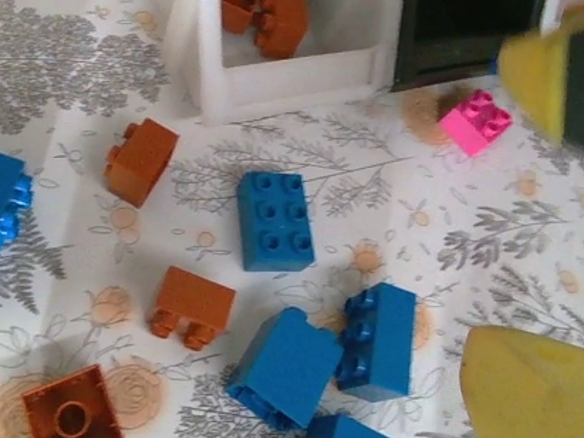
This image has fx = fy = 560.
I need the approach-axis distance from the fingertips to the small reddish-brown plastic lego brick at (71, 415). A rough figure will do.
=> Approx. 8 centimeters
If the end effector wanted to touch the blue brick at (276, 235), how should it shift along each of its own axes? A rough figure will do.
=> Right: 3 centimeters, down: 8 centimeters and forward: 16 centimeters
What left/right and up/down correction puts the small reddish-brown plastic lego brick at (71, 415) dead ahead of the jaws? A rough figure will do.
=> Left: 6 centimeters and down: 11 centimeters
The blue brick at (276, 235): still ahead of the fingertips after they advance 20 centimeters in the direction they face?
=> Nope
